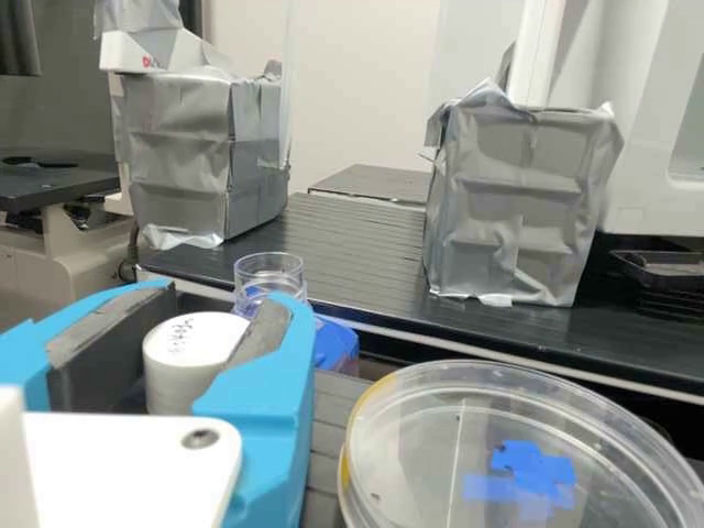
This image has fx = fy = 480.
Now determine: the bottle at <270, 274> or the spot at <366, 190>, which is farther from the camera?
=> The spot at <366, 190>
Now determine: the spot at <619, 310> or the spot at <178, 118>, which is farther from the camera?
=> The spot at <178, 118>
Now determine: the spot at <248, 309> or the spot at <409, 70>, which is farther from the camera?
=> The spot at <409, 70>
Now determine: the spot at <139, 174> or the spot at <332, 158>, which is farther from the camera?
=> The spot at <332, 158>
